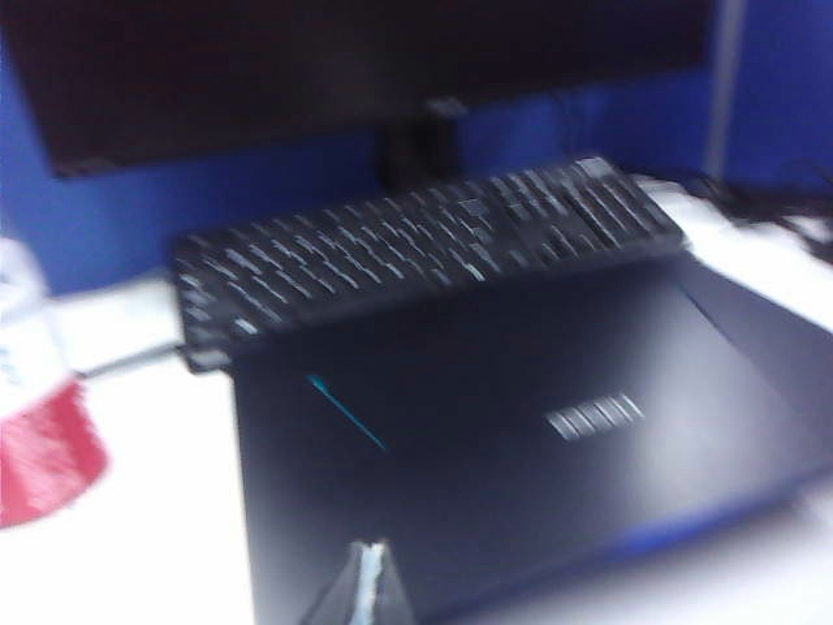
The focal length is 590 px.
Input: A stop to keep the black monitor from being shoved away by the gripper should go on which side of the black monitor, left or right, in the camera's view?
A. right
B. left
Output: B. left
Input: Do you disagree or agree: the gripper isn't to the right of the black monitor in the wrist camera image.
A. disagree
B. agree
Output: A. disagree
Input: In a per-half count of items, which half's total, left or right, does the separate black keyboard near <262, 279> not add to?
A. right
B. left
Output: A. right
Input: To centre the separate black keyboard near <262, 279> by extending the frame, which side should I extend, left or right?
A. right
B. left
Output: B. left
